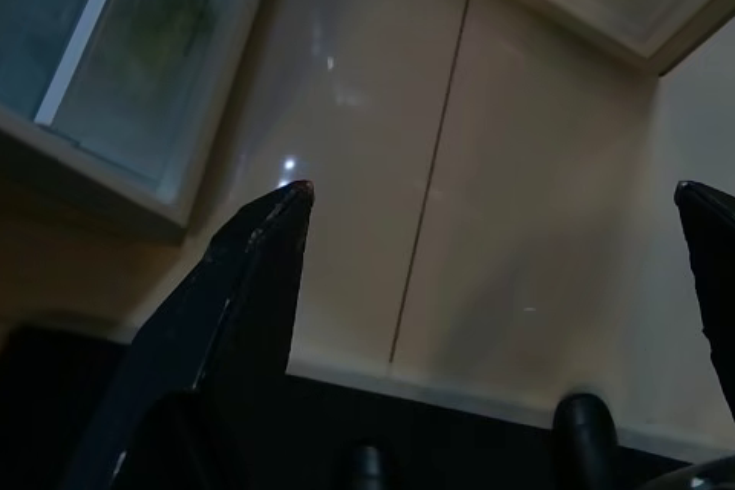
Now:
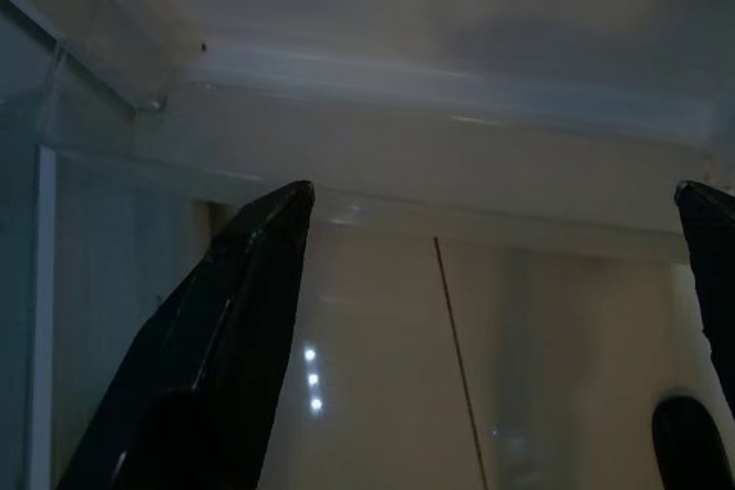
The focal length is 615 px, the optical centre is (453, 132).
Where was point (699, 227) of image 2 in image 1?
on the gripper
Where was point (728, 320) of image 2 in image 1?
on the gripper
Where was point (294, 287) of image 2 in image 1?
on the gripper
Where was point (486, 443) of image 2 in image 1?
[438, 175]
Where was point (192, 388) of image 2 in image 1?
on the gripper
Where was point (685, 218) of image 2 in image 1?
on the gripper
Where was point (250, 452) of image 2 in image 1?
on the gripper
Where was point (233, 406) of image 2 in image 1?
on the gripper
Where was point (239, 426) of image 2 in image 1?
on the gripper
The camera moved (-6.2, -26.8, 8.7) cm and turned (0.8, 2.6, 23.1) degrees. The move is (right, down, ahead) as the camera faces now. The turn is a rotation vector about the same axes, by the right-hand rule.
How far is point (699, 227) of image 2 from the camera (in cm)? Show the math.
Match in image 1: it moves with the camera, so can't triangulate
Depth by eye ≈ 10.5 cm
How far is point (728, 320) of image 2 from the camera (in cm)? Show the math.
Match in image 1: it moves with the camera, so can't triangulate
Depth by eye ≈ 9.3 cm
